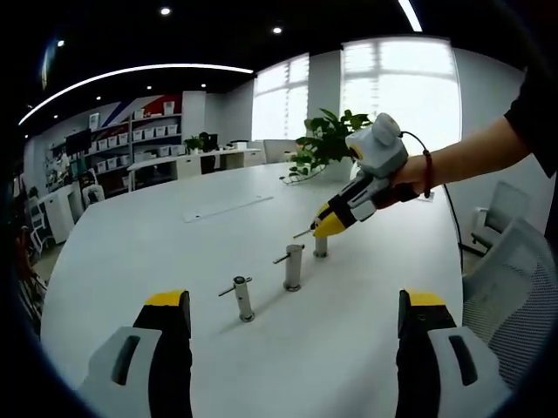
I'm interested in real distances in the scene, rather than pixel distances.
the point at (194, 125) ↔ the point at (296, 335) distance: 577 cm.
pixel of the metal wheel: Not found.
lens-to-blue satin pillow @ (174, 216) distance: Can't see any blue satin pillow.
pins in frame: Yes.
